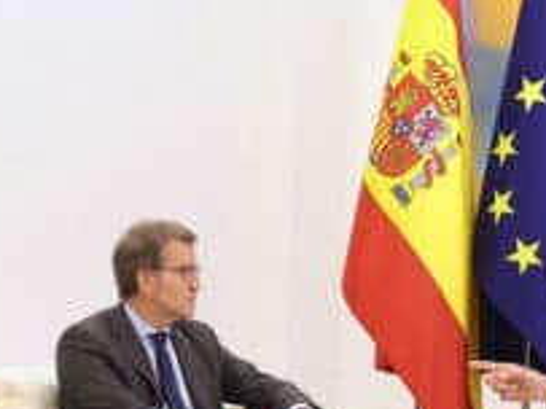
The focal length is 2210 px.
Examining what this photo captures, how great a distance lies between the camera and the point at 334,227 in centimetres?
905

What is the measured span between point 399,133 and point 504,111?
32 centimetres

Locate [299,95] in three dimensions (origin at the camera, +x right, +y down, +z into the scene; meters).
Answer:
(0.11, -0.44, 8.96)

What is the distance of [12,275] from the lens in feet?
27.7

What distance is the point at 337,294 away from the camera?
911 centimetres

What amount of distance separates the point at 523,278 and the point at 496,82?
7.15 ft

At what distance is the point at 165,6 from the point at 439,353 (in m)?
2.86

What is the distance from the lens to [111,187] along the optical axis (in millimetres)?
8716

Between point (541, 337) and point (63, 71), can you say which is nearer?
point (541, 337)

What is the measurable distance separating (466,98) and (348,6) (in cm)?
268

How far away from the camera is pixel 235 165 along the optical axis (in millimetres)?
9073

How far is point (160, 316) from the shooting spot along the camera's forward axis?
642cm

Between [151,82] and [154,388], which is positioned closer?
[154,388]

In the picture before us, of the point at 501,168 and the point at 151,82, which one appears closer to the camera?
the point at 501,168

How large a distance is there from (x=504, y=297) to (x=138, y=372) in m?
1.07

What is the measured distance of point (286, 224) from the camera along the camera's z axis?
9.00m

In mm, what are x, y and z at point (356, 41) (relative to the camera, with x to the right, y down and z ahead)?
(341, -664, 9078)

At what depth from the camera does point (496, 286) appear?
6413 mm

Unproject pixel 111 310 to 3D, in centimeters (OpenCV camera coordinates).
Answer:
(-46, 30, 639)

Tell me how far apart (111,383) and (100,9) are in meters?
2.81

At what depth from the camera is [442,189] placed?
6.44 meters
